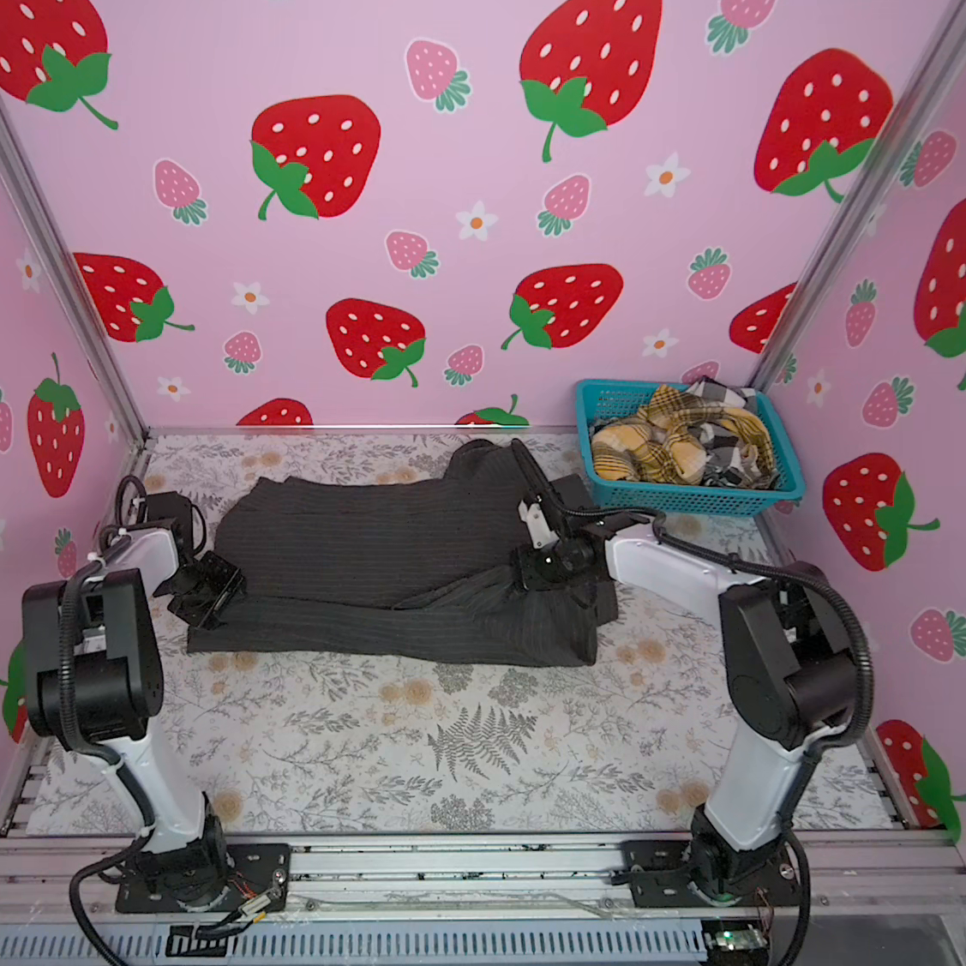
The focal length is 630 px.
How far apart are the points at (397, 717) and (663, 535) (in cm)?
45.6
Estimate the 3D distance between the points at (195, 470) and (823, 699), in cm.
101.0
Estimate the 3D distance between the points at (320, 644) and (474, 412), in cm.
55.8
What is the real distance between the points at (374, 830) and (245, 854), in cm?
15.9
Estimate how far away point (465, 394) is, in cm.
120.5
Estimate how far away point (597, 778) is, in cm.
83.1
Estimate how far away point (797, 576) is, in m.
0.529
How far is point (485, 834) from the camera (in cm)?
78.9
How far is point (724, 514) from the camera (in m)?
1.090
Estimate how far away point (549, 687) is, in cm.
90.8
